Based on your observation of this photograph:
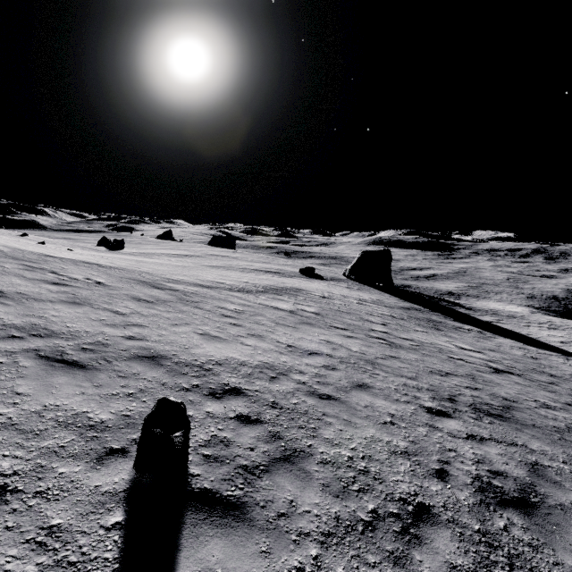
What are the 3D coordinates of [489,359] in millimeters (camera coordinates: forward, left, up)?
(15641, -11120, -4032)

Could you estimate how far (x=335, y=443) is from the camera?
5734 millimetres

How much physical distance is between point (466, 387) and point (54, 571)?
39.2 ft

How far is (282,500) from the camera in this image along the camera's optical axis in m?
4.22

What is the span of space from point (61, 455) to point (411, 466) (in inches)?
234

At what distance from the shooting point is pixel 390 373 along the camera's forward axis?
400 inches

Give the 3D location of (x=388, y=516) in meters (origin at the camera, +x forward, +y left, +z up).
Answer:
(4.43, -1.58, -3.56)

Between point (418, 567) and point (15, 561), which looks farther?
point (418, 567)

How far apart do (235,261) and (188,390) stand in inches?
1770

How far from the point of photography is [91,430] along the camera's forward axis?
14.7ft

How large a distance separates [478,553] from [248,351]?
652 cm

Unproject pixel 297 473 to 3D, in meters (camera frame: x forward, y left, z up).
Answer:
(4.79, -0.19, -3.14)

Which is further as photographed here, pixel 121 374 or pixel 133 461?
pixel 121 374

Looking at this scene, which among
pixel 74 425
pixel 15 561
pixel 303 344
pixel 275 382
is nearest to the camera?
pixel 15 561

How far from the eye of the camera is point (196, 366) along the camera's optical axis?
724 cm

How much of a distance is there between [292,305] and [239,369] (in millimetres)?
10358

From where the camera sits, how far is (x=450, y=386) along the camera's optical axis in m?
10.3

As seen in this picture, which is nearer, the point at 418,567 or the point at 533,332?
the point at 418,567

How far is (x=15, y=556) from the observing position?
277 cm

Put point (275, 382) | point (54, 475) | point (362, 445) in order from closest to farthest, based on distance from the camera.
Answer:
point (54, 475)
point (362, 445)
point (275, 382)

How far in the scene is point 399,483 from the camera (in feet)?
16.8

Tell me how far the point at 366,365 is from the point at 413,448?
4.21 m

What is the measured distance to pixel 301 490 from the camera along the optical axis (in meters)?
4.49
